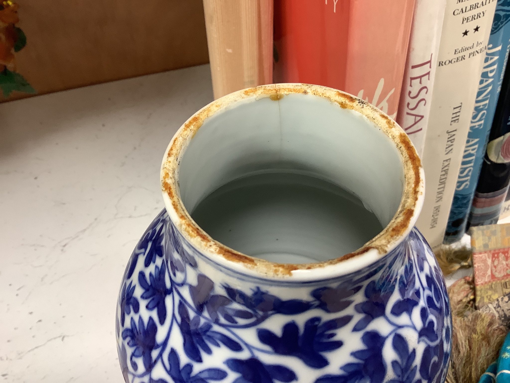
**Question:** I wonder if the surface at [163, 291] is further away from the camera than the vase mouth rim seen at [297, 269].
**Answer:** Yes

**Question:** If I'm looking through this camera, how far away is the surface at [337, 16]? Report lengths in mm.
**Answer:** 360 millimetres

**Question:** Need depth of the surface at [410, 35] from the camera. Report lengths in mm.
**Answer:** 380 millimetres

